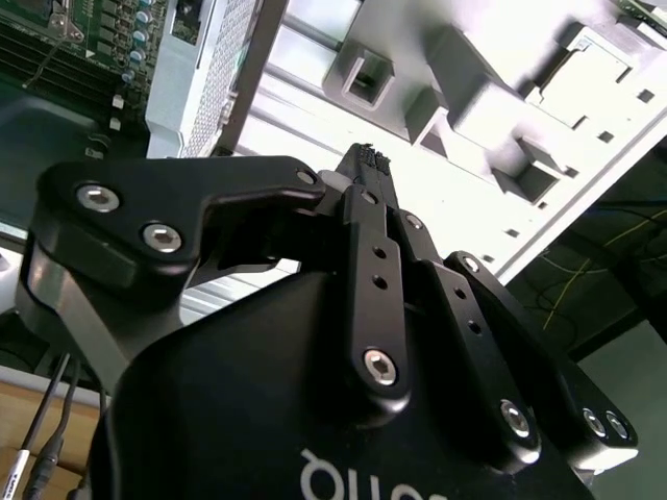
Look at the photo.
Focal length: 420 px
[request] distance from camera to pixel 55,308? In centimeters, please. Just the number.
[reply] 7.9
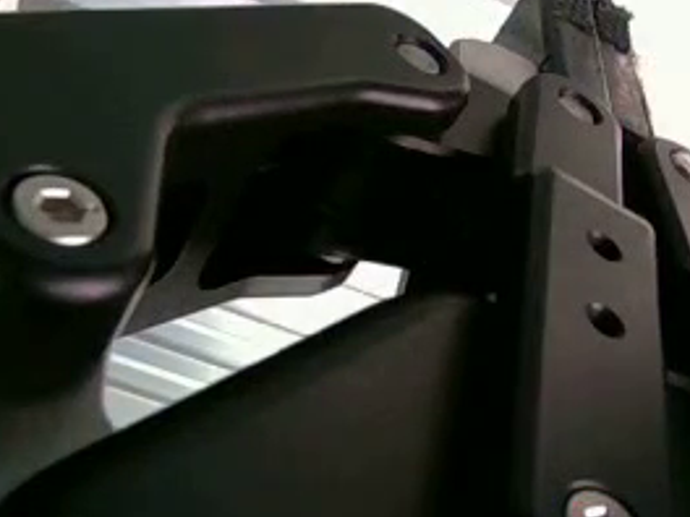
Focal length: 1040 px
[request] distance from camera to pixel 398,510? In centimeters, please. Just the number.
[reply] 7.4
